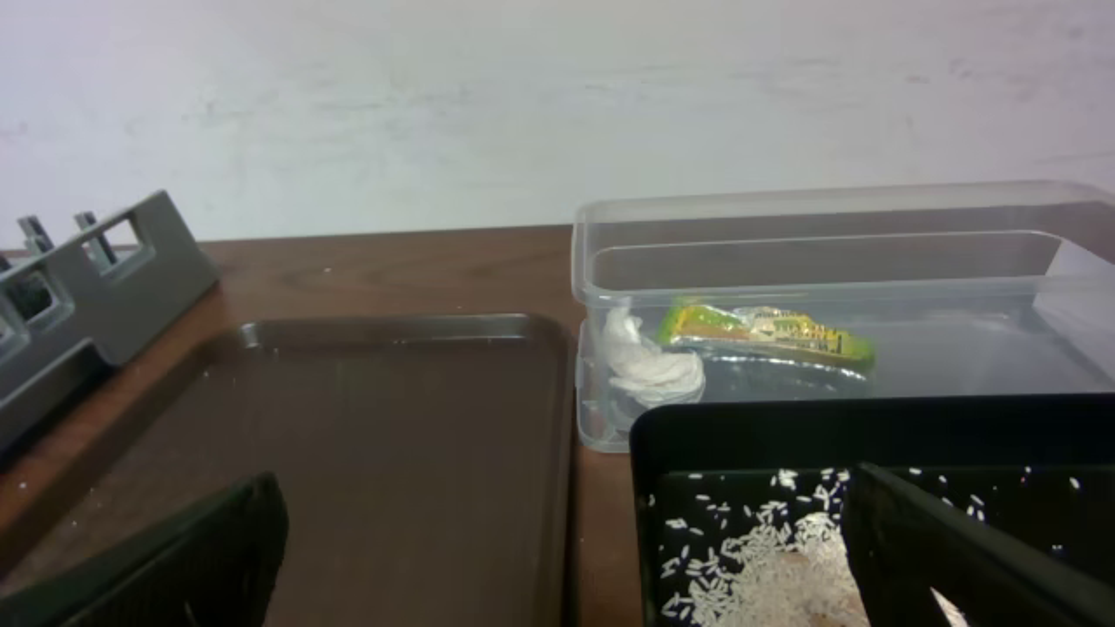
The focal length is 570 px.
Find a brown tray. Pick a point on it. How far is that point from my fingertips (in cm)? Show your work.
Where the fingertips would meet: at (550, 518), depth ~ 9.5 cm
Brown tray: at (401, 415), depth ~ 36.7 cm
Forward = object depth - fingertip depth = 36.7 - 9.5 = 27.2 cm
Right of the fingertips ~ -9.7 cm
Down from the fingertips ~ 3.3 cm
Total distance = sqrt(forward**2 + right**2 + down**2) = sqrt(27.2**2 + (-9.7)**2 + 3.3**2) = 29.1 cm
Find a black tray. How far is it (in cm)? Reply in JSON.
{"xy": [973, 438], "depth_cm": 28.7}
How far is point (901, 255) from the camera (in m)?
0.378
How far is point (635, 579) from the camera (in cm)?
26.0
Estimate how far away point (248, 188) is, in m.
0.622
